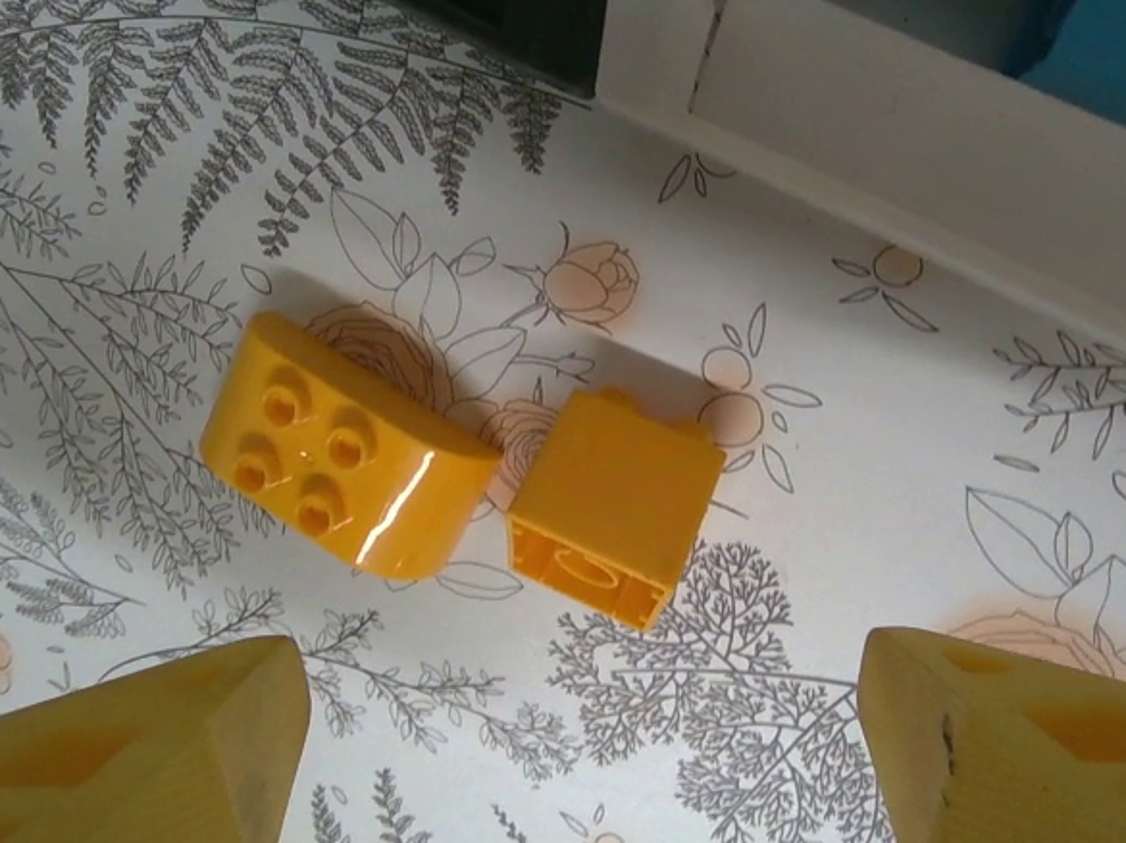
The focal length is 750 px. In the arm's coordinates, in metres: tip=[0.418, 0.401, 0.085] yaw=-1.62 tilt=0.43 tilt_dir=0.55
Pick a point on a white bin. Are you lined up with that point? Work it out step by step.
White bin: pixel (876, 102)
Going straight down, the gripper lands at: (630, 576)
Offset right in the image ~ 0.036 m
Offset up in the image ~ 0.071 m
Image right, in the arm's axes = (cos(yaw), sin(yaw)) = (cos(-1.62), sin(-1.62)) = (-0.049, -0.999)
Image up, in the arm's axes = (-sin(yaw), cos(yaw)) = (0.999, -0.049)
Move = offset right * image right + offset up * image up = 0.036 * (-0.049, -0.999) + 0.071 * (0.999, -0.049) = (0.069, -0.039) m
New position = tip + move = (0.418, 0.401) + (0.069, -0.039) = (0.487, 0.362) m
Length of the move = sqrt(0.069**2 + (-0.039)**2) = 0.079 m
Lined up (within 0.02 m)? 0.079 >= 0.02, so no
